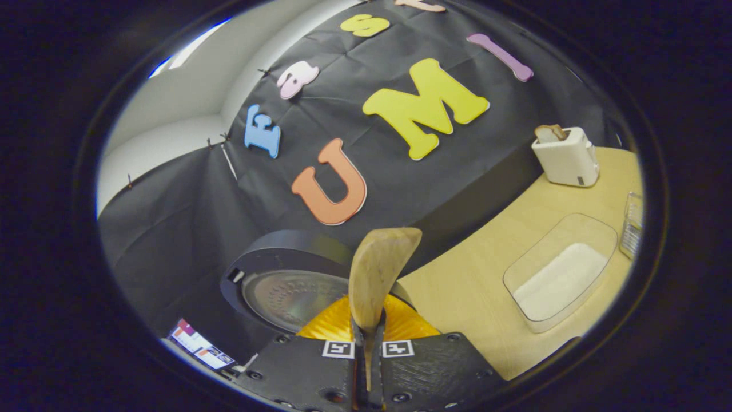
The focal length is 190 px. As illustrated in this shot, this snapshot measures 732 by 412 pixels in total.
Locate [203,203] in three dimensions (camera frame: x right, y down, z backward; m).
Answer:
(-0.737, -0.104, -0.631)

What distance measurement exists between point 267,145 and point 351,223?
61.4 cm

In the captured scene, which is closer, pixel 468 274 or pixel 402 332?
pixel 402 332

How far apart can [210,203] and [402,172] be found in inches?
34.12

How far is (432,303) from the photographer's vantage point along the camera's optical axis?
461 millimetres

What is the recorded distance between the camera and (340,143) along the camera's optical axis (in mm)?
665

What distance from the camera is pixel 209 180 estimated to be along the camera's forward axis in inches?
28.84

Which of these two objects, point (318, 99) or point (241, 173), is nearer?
point (318, 99)

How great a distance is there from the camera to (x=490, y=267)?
41.1 cm

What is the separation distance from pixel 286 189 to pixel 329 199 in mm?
238

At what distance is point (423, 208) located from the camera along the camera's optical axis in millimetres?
641

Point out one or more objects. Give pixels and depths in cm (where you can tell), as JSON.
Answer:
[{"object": "clear lidded container", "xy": [560, 272]}, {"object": "pale wooden worktop", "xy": [475, 280], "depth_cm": 41.4}, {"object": "white toaster", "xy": [566, 157]}]

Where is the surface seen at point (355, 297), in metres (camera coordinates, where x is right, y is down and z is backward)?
(-0.004, 0.046, -0.095)

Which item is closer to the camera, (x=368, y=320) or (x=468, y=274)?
(x=368, y=320)

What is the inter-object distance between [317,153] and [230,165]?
583mm

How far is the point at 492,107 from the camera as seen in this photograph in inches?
15.56

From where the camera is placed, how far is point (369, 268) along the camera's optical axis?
9.4 centimetres

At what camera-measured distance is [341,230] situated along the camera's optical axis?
31.01 inches
